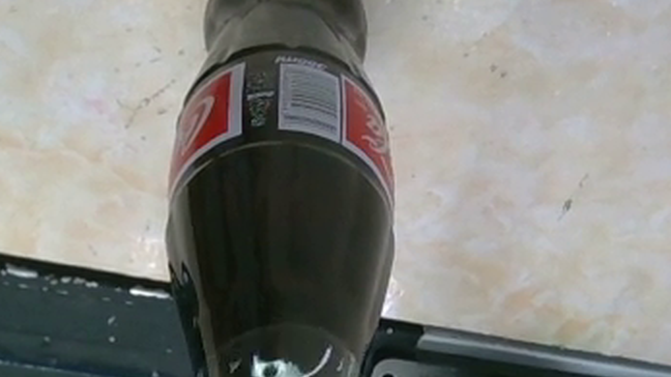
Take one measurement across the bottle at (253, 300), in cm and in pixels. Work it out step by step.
Real size ≈ 4.3 cm
Edge pixels: (176, 300), (383, 300)
Size in pixels = 383 − 176 = 207 px
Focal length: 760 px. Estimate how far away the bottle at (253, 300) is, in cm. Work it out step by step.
Depth = focal length × real size / size in pixels = 760 × 4.3 / 207 = 15.8 cm
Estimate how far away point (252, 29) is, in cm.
20.8
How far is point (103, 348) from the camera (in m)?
0.408
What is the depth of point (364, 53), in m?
0.280
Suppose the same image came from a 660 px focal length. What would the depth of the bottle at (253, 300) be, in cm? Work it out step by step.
Depth = focal length × real size / size in pixels = 660 × 4.3 / 207 = 13.7 cm
